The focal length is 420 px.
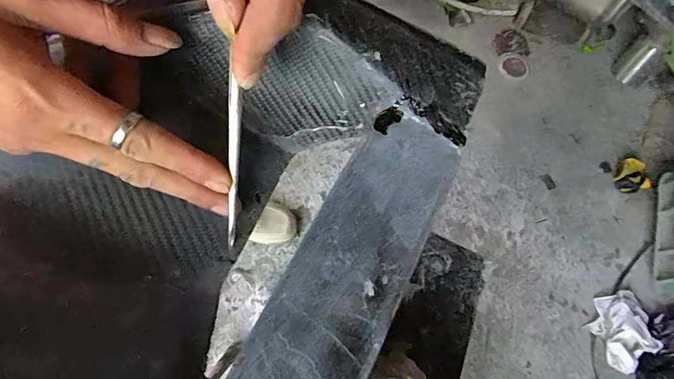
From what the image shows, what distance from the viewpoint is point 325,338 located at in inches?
6.64

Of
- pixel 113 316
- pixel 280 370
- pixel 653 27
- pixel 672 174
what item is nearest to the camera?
pixel 280 370

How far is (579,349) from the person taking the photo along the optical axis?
96.4 centimetres

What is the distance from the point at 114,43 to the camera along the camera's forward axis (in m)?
0.20

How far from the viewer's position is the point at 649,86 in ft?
4.51

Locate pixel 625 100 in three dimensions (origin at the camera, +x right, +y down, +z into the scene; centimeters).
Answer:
(92.6, -28.6, 133.3)

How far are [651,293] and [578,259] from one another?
0.17 metres

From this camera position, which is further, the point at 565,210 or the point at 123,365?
the point at 565,210

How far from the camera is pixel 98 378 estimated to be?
17.0 cm

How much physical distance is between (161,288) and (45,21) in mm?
132

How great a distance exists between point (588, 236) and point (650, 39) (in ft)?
2.25

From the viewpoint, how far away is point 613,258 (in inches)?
41.55

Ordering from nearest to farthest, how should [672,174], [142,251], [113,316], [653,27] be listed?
1. [113,316]
2. [142,251]
3. [672,174]
4. [653,27]

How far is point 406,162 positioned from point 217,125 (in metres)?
0.12

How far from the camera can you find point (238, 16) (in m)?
0.18

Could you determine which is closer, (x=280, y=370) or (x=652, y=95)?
(x=280, y=370)

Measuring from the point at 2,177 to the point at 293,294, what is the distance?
0.546 ft

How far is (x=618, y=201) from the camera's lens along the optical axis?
112.9 centimetres

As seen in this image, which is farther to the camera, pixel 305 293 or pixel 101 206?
pixel 101 206

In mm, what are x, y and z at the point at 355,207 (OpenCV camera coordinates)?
(8, 8, 192)

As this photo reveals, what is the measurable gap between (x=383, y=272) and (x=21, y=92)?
0.549 feet

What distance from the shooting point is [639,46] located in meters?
1.30

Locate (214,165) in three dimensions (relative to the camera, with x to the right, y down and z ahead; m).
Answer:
(-0.061, -0.012, 0.210)
